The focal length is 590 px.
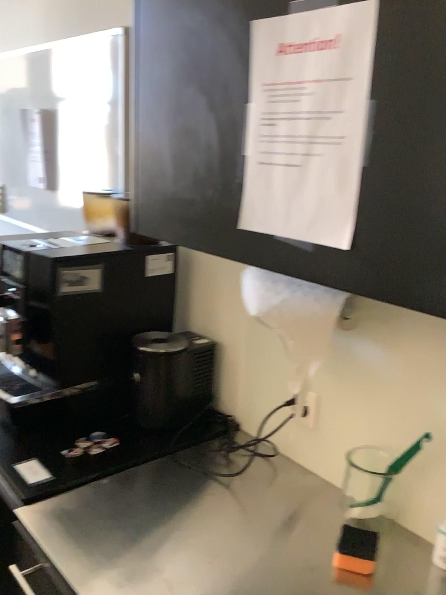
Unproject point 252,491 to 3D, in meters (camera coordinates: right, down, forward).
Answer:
(0.06, 0.42, 1.29)

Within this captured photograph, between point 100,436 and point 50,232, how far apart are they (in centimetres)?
118

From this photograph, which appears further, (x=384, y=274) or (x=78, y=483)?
(x=78, y=483)

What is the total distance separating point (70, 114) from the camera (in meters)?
2.08

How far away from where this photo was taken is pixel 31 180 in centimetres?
245

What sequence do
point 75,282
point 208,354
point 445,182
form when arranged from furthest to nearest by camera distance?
point 208,354, point 75,282, point 445,182

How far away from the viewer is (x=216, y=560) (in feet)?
3.41

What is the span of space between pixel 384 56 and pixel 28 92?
6.66ft

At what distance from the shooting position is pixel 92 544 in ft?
3.49

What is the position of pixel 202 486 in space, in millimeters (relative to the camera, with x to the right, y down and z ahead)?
(-44, 407, 1275)

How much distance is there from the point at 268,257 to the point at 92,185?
127 cm

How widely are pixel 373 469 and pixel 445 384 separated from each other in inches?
10.5

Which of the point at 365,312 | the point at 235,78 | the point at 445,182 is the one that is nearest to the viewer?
the point at 445,182

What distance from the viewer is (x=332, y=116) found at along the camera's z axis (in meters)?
0.77

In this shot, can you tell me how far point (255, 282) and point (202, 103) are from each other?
397 mm

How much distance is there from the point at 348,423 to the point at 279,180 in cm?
64

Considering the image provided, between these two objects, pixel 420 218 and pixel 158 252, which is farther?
pixel 158 252

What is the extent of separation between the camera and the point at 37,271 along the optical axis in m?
1.36

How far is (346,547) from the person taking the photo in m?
1.08

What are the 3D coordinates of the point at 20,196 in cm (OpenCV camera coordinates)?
(-90, -45, 259)

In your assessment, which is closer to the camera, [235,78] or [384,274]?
[384,274]

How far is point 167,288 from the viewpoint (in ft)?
5.09

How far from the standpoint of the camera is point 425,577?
1095 millimetres
